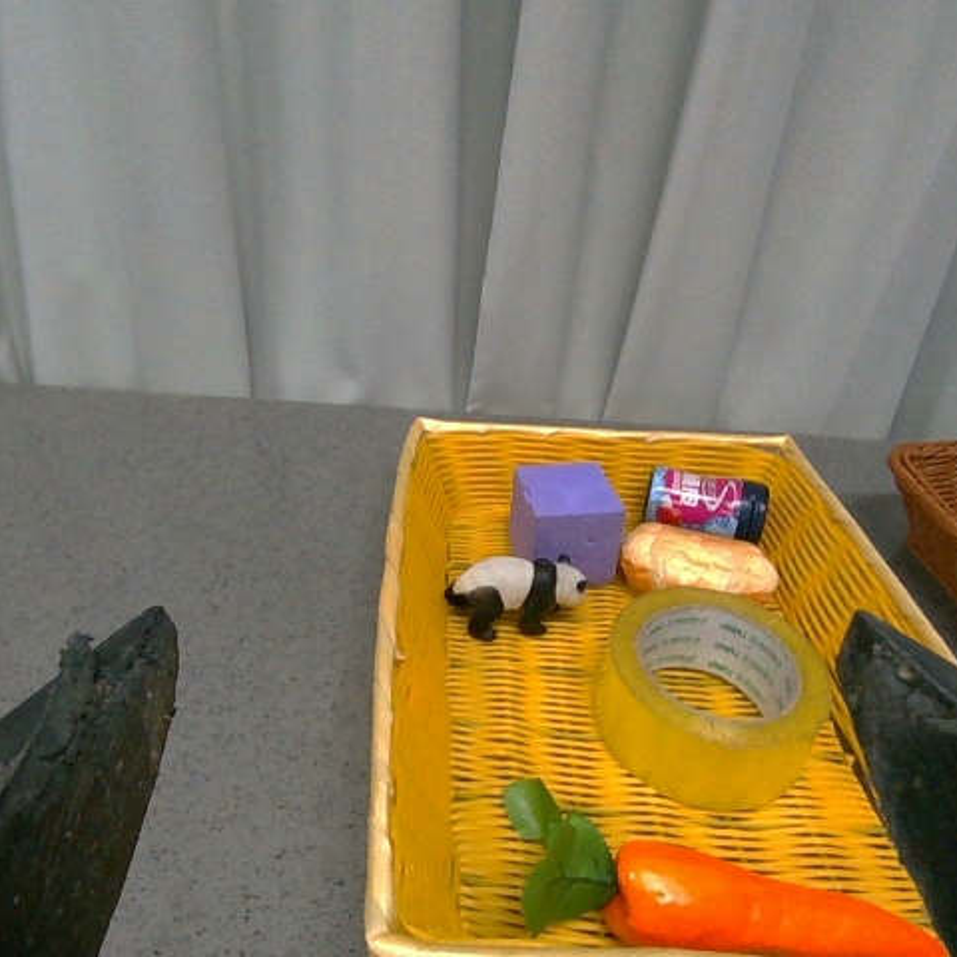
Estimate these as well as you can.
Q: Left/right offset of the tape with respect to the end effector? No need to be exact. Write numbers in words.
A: Five inches right
